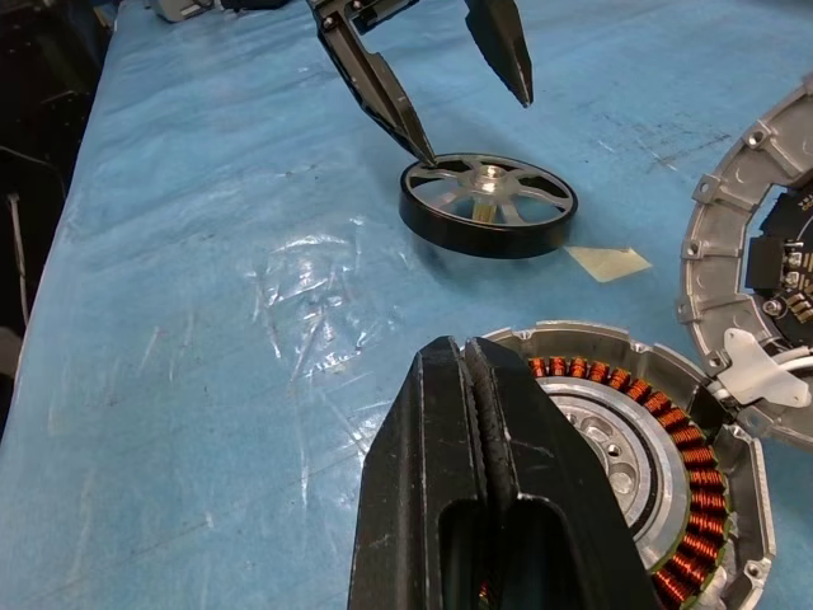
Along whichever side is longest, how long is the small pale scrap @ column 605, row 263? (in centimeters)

It's about 2.9 cm long.

